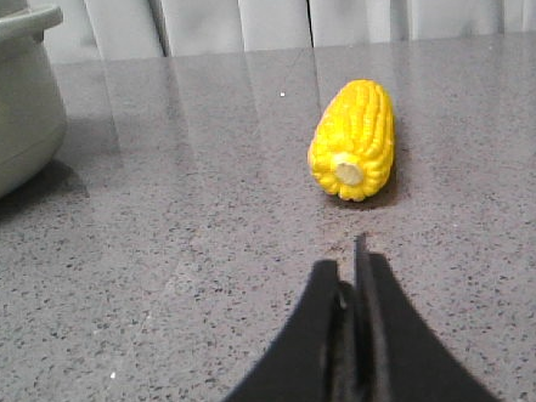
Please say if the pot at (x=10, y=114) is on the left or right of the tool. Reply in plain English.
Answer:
Left for the pot at (x=10, y=114).
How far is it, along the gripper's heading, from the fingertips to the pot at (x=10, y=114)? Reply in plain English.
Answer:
About 10.4 in.
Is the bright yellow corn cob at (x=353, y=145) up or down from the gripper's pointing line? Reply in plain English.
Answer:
Move the gripper down.
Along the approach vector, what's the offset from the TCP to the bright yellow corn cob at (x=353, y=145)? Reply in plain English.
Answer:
It's 8.9 in.
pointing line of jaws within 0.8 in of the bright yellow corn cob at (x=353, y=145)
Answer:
No
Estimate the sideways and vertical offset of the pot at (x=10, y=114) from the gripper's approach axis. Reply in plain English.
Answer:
Shift 8.4 in left and 1.9 in down.
